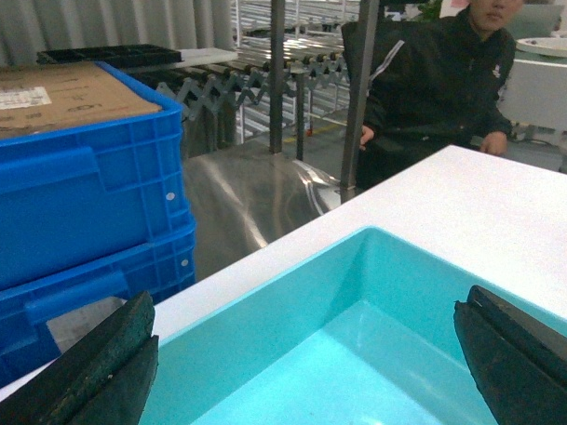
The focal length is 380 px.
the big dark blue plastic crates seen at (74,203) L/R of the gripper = left
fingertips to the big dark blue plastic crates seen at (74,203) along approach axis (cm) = 27.3
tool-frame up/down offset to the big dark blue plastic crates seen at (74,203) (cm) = 12.4 down
